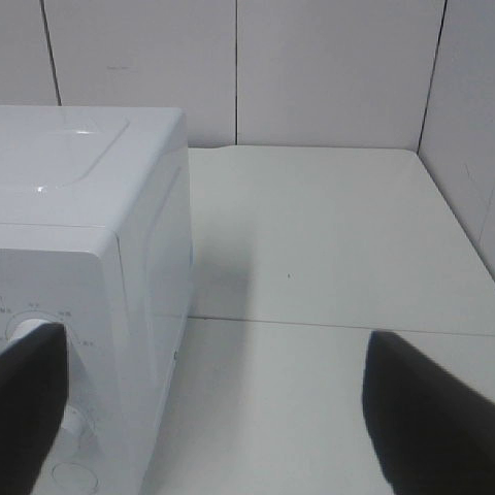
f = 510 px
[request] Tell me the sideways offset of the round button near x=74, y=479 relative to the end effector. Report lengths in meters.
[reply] Maybe 0.107 m left.
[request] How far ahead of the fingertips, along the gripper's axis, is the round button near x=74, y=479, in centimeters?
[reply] About 20.3 cm.
